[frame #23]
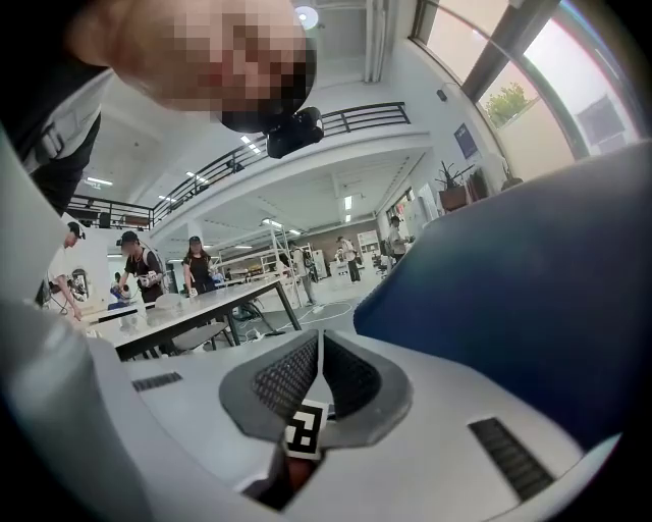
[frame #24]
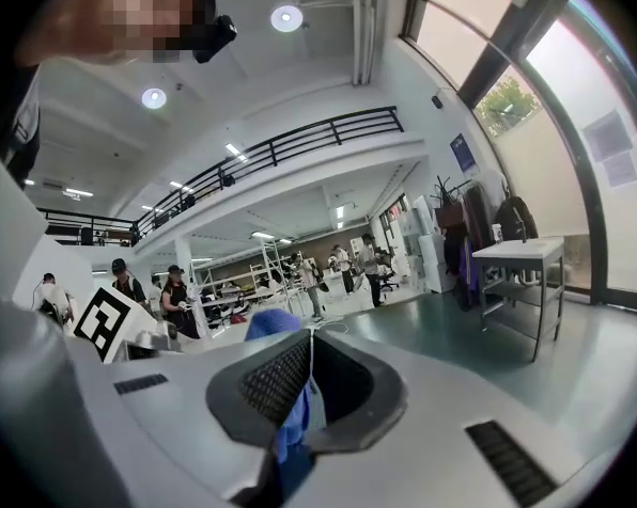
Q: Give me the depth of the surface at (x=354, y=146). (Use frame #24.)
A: It's about 2.33 m away.
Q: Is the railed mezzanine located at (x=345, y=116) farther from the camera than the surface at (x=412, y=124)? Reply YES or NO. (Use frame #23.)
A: YES
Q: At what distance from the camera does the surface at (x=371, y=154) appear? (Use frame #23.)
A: About 2.30 m from the camera.
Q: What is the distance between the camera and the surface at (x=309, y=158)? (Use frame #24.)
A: Around 2.42 m.
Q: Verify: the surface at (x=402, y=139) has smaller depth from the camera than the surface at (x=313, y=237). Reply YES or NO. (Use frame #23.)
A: YES
